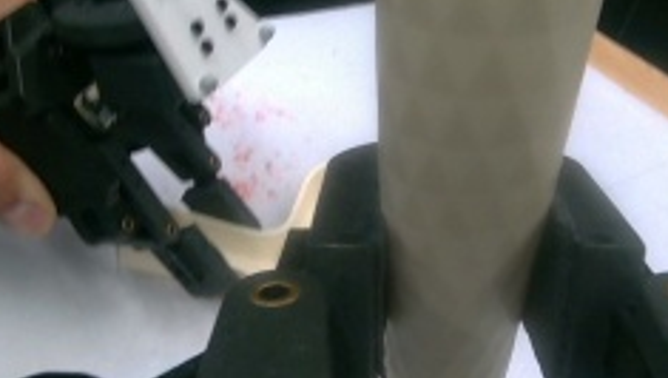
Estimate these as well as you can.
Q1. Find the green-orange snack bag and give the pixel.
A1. I can't tell, because I don't see any green-orange snack bag.

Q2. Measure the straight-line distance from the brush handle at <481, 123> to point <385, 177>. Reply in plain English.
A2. About 18 mm, straight-line.

